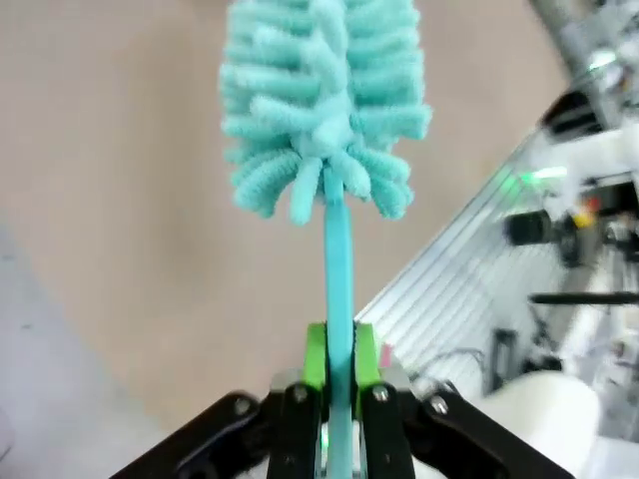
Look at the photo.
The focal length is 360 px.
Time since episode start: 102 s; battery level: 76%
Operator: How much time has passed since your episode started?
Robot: 102 seconds
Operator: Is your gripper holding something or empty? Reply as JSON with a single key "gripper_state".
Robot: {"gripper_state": "holding something"}
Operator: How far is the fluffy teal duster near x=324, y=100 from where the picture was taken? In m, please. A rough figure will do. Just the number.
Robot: 0.12
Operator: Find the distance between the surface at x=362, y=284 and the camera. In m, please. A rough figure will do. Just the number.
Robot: 0.44
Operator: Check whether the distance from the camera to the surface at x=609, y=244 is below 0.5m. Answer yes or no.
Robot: No
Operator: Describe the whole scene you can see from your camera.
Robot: A fluffy teal duster with a smooth handle is held between green-tipped black gripper fingers in the foreground. Behind it is a blurry, plain beige surface with a pale grey area at the lower left. The right side is cluttered with out-of-focus white, black and metallic equipment, along with a striped or ribbed pale surface.
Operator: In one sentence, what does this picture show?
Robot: A robot gripper with green fingertips holds a fluffy teal duster by its handle, with a blurred beige surface and cluttered equipment behind it.
